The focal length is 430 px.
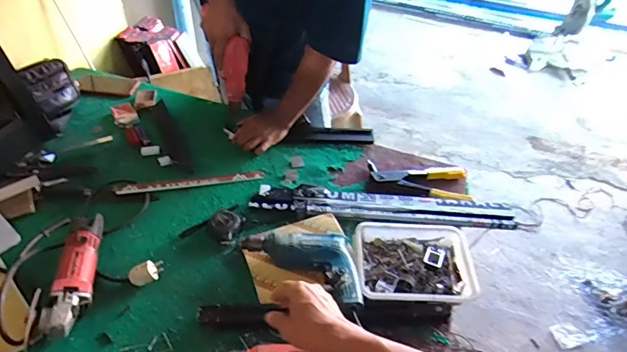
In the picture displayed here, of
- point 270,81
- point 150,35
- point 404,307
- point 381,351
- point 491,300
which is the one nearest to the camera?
point 381,351

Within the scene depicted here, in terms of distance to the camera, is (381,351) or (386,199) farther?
(386,199)

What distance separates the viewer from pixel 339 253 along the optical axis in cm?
80.5

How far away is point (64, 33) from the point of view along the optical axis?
4.083 ft

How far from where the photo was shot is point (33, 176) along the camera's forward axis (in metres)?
0.978

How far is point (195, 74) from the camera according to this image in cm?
155.7

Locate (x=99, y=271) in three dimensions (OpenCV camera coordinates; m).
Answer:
(-0.411, 0.185, 0.821)

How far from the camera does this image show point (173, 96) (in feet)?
4.086

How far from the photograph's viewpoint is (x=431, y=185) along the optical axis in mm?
1051

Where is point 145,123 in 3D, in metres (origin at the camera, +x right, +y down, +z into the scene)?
(-0.449, -0.140, 1.142)

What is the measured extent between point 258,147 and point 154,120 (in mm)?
304

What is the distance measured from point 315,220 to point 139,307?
38.3 cm

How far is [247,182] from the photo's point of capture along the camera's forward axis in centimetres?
102.2

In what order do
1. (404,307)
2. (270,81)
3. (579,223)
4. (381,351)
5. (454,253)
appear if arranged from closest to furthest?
1. (381,351)
2. (404,307)
3. (454,253)
4. (270,81)
5. (579,223)

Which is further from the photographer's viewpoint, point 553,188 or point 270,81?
point 553,188

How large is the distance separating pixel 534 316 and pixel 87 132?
1625mm

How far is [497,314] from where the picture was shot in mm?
1586

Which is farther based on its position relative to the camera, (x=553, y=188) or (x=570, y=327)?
(x=553, y=188)

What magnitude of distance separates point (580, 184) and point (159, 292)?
2278 millimetres

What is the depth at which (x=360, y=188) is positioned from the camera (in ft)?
3.387

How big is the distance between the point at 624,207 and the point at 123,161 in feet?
7.590

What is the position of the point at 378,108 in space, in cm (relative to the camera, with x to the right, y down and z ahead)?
(37.3, -38.6, 245.0)

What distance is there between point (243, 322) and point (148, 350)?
16.4cm
